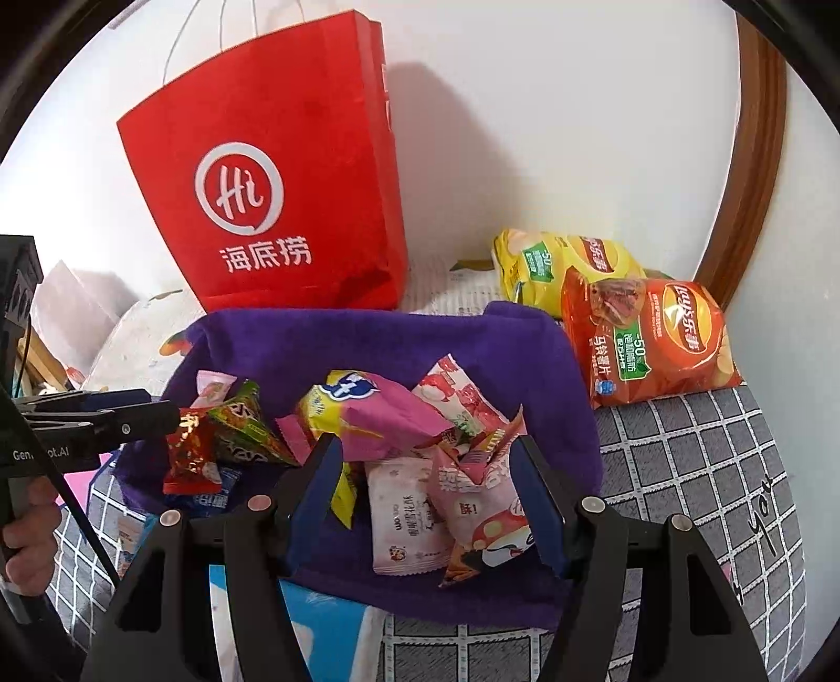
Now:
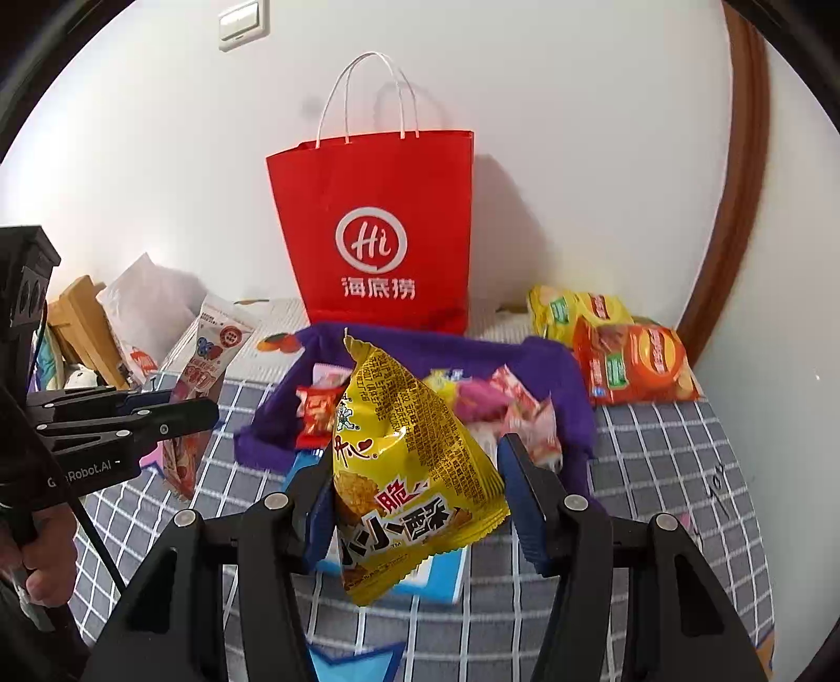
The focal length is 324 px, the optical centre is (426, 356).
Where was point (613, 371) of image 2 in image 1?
[627, 352]
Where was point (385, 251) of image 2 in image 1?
[256, 200]
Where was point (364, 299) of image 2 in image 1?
[252, 273]
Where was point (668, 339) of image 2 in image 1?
[700, 300]
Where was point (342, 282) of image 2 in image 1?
[221, 255]
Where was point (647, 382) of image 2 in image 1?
[675, 366]
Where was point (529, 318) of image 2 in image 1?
[496, 276]
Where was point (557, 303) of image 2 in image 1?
[534, 251]
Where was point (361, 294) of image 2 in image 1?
[247, 267]
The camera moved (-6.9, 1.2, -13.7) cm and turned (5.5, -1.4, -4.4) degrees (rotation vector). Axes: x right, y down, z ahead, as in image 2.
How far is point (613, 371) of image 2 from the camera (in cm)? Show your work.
Match in image 1: (627, 352)
Lens distortion: too large to triangulate
Estimated depth ≈ 34.7 cm
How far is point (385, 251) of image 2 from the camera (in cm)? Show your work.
Match in image 1: (256, 200)
Lens distortion: too large to triangulate
Estimated depth ≈ 35.4 cm
